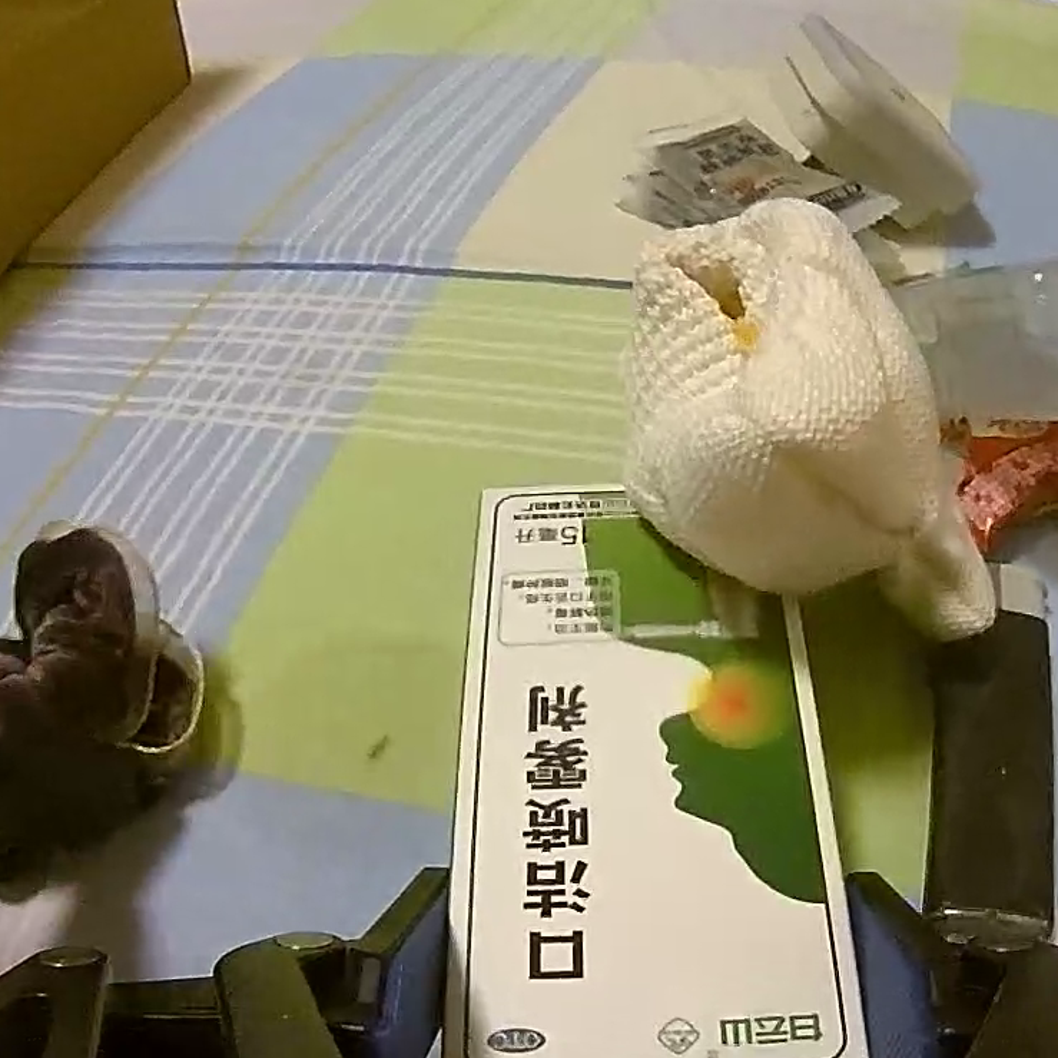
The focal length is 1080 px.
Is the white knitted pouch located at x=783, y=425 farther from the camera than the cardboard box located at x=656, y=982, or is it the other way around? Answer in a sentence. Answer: Comparing how far the white knitted pouch located at x=783, y=425 and the cardboard box located at x=656, y=982 are from the camera, the farther is the white knitted pouch.
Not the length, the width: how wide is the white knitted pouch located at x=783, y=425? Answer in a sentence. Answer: A grasp on the white knitted pouch located at x=783, y=425 requires a jaw opening of about 5.3 centimetres.
